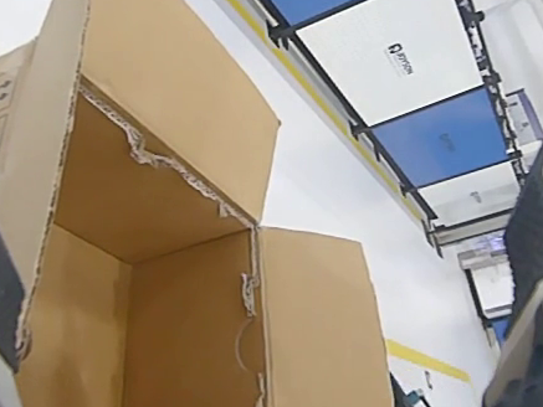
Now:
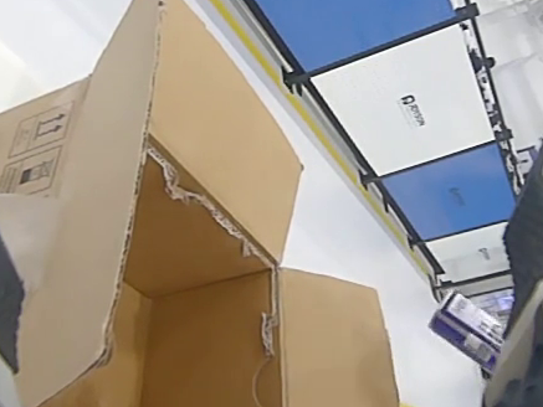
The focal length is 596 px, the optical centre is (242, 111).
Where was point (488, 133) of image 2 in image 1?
[477, 78]
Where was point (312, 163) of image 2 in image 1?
[297, 117]
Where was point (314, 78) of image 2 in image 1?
[300, 31]
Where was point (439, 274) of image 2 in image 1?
[432, 219]
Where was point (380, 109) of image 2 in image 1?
[368, 59]
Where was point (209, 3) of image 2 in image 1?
out of view
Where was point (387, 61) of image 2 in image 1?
[372, 10]
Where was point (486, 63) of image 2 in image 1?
[473, 11]
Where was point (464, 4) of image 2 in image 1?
out of view
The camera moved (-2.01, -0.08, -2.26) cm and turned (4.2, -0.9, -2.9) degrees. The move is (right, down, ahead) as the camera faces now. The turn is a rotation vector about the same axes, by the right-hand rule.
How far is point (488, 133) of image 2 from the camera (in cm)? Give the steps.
Same point in image 1: (477, 78)
Lens distortion: small
Corrected for the turn = (477, 78) rotated by (-4.2, 0.9, 2.9) degrees = (488, 134)
Disparity in y = 134 − 133 = 1 px, too small to triangulate
Depth ≈ 380.8 cm
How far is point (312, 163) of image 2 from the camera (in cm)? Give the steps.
Same point in image 1: (297, 117)
Lens distortion: small
Corrected for the turn = (297, 117) rotated by (-4.2, 0.9, 2.9) degrees = (305, 164)
Disparity in x = 305 − 312 = -7 px, too small to triangulate
Depth ≈ 332.2 cm
